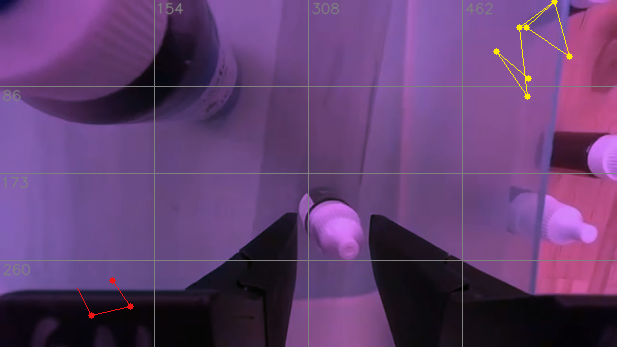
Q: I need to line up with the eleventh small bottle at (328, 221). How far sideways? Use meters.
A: Left: 0.005 m
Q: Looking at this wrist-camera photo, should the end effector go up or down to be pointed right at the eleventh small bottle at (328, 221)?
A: Up
